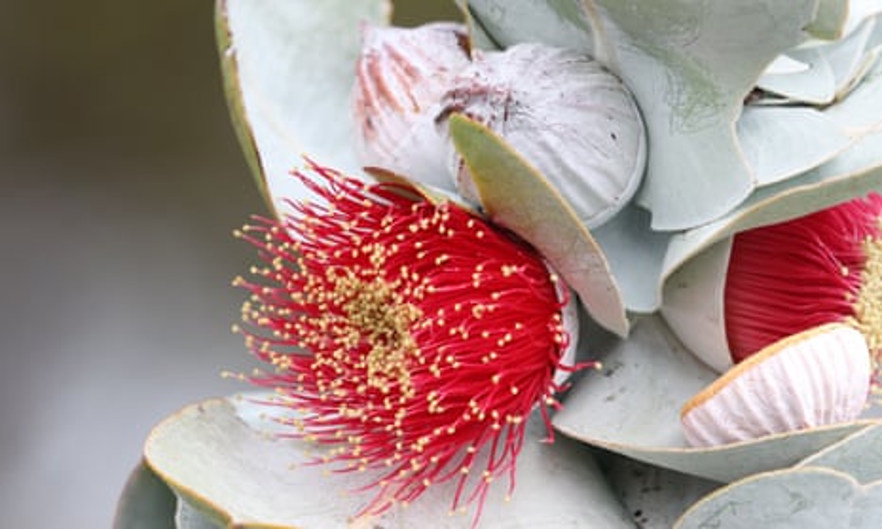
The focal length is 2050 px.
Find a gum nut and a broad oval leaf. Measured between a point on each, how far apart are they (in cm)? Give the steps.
Gum nut: at (556, 124), depth ~ 41.9 cm
Broad oval leaf: at (657, 408), depth ~ 43.7 cm
Difference in the image plane ~ 6.4 cm
Depth difference = 43.7 - 41.9 = 1.8 cm
Distance = sqrt(difference in the image plane**2 + depth difference**2) = sqrt(6.4**2 + 1.8**2) = 6.6 cm
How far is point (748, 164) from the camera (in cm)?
41.4
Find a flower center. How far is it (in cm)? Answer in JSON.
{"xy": [380, 330], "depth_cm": 44.8}
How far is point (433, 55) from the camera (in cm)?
46.2
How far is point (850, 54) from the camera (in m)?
0.438
